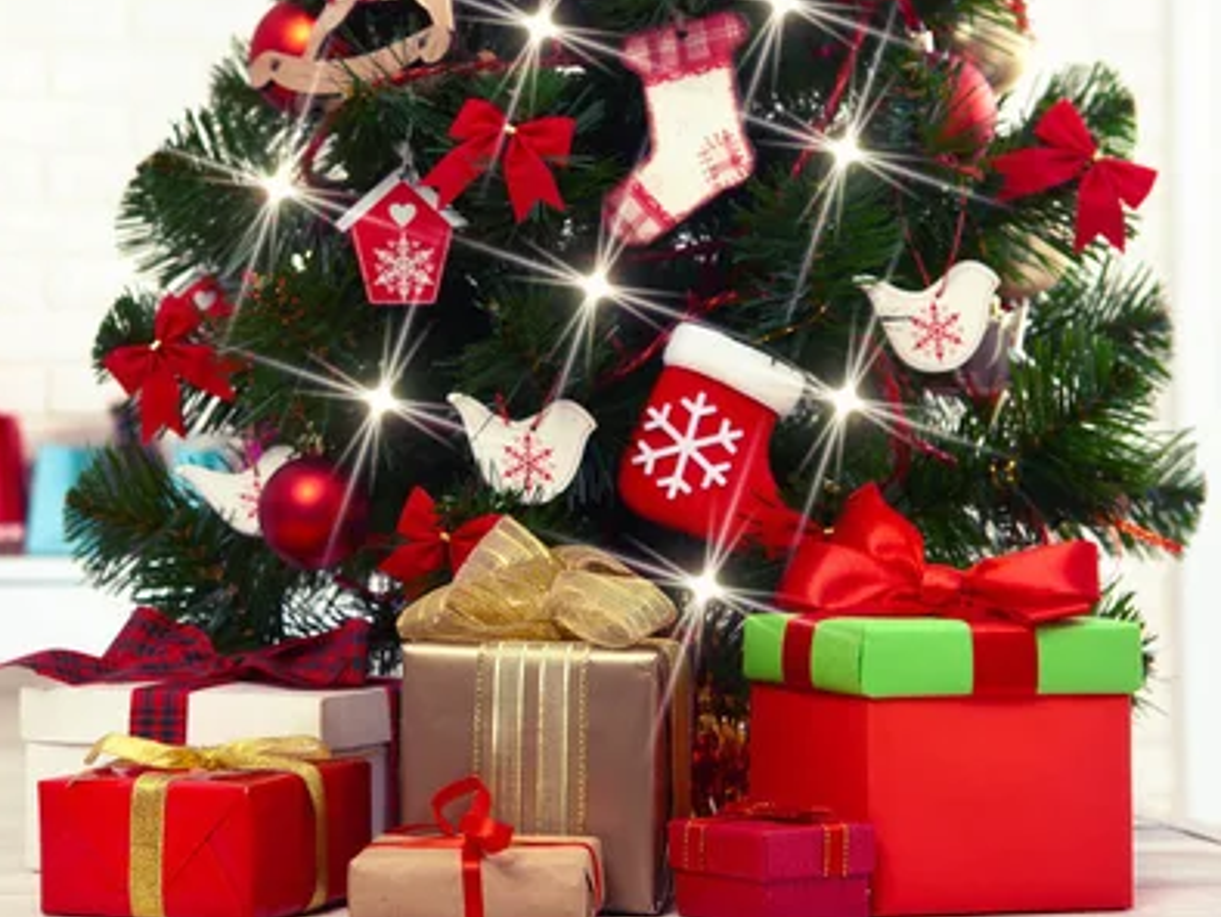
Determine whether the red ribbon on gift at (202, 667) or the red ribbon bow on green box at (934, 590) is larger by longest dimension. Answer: the red ribbon on gift
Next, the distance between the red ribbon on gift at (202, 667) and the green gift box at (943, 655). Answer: 0.41m
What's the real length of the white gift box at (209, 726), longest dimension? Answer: 0.19m
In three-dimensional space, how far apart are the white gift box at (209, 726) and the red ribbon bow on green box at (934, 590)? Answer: 0.38m
